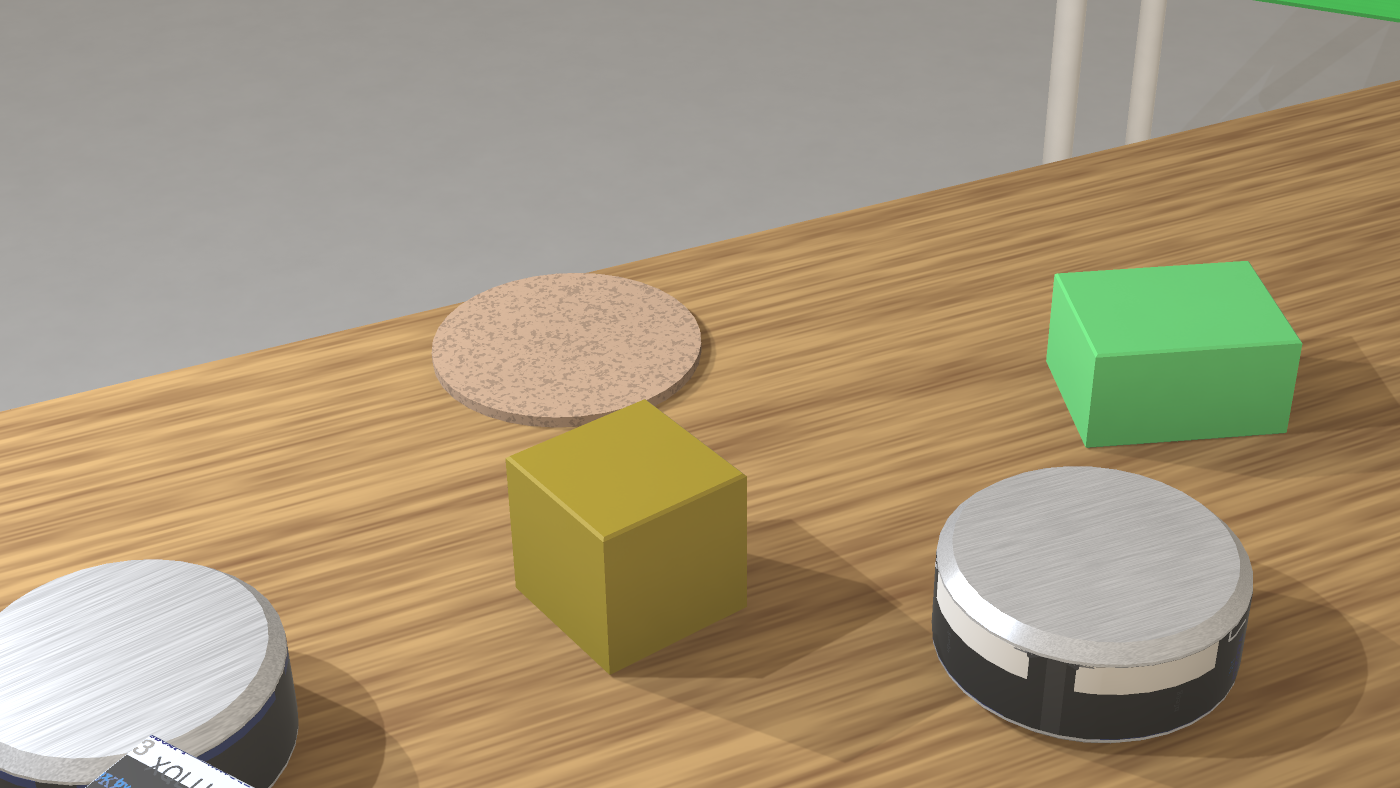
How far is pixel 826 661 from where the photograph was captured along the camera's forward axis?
57.5 centimetres

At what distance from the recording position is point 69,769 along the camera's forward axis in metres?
0.497

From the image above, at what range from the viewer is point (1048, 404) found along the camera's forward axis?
680 mm

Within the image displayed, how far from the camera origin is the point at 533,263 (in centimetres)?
232.7

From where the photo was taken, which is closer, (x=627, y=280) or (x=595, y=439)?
(x=595, y=439)

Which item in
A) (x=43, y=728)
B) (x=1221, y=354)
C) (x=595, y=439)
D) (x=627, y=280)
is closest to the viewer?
(x=43, y=728)

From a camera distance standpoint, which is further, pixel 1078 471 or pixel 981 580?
pixel 1078 471

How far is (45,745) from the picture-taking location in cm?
50.1

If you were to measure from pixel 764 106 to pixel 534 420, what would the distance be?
6.633 ft

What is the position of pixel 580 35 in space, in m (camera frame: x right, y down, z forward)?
(-0.165, -0.494, 2.844)

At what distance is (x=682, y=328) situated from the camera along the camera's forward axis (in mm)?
714

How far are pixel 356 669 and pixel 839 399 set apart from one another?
0.636ft

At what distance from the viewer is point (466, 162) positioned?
2.534m

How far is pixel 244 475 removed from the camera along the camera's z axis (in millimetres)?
652

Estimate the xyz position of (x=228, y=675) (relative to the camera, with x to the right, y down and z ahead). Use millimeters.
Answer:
(-119, 71, 521)

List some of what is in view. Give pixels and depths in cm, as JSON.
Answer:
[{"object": "box", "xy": [1171, 354], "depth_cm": 64.1}, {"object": "coaster", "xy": [565, 349], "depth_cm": 70.4}]

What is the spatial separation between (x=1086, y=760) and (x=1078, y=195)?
31.3 cm

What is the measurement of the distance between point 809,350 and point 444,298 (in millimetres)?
1592
